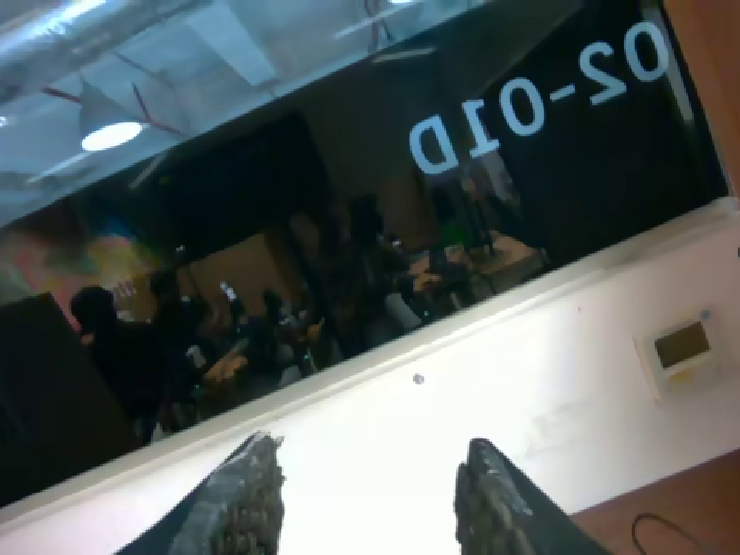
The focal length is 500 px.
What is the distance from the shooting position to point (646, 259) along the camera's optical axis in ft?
2.53

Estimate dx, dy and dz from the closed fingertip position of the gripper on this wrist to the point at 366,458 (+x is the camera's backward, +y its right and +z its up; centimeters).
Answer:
(-73.5, -0.6, -26.6)

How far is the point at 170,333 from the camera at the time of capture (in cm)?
86.0

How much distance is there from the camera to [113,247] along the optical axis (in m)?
0.85

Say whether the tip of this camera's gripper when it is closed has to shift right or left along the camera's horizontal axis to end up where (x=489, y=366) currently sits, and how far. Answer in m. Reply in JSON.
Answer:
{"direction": "right", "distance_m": 0.192}

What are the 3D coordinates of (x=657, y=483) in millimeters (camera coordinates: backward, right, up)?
(-834, 485, -347)

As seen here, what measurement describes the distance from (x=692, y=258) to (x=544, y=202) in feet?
0.79

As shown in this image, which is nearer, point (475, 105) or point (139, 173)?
point (475, 105)

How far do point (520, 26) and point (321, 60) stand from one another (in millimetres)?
311

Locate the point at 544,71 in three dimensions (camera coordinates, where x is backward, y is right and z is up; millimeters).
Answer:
(-768, 271, 319)

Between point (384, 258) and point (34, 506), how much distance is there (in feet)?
2.42

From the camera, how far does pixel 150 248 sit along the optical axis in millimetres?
845

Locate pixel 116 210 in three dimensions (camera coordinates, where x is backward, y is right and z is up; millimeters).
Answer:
(-841, -427, 113)

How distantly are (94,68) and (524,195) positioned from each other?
2.390 feet

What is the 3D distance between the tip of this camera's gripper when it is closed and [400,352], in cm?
72.9

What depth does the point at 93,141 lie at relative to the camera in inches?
32.67

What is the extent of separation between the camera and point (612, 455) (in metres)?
0.83

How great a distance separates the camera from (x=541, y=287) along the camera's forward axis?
2.619 ft

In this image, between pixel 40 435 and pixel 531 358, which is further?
pixel 40 435

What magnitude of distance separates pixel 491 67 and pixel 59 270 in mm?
792

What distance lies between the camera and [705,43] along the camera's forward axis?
0.71m

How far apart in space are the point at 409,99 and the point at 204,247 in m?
0.41

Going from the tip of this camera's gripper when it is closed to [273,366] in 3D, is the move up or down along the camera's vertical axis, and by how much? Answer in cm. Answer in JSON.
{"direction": "down", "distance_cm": 11.7}

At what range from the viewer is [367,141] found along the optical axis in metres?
0.80
